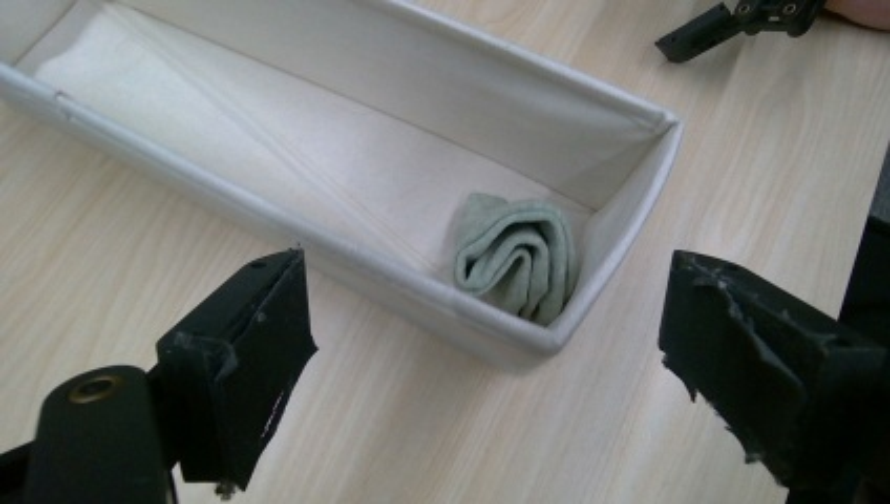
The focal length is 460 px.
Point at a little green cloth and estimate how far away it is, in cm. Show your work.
Location: (515, 261)
Endpoints: (458, 252), (576, 267)
Apparent size = √((576 − 458)² + (267 − 252)²) = 119 px
Physical size ≈ 4.5 cm
Distance = focal length × physical size / apparent size = 460 × 4.5 / 119 = 17.4 cm
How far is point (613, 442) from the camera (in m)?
0.226
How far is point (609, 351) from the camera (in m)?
0.240
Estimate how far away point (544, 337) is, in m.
0.141
